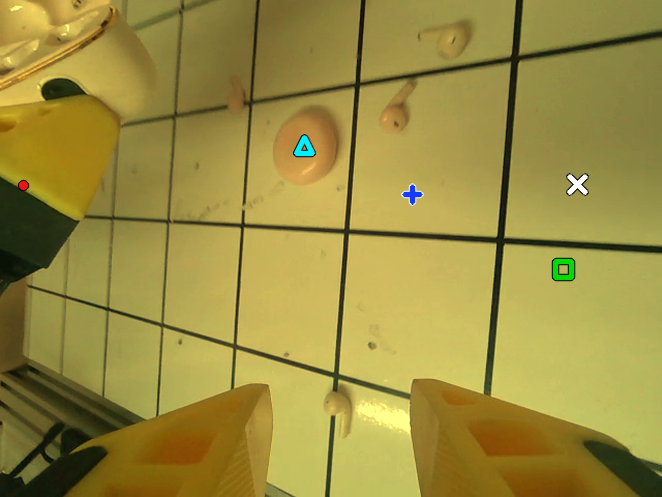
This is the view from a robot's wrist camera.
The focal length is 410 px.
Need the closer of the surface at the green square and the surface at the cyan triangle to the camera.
The surface at the green square
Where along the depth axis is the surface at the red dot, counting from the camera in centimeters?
12.7 centimeters
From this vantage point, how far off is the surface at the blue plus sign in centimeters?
25.4 centimeters
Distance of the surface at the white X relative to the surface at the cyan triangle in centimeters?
16.5 centimeters
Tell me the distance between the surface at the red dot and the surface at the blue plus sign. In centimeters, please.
19.5 centimeters
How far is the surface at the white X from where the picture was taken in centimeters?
20.6 centimeters
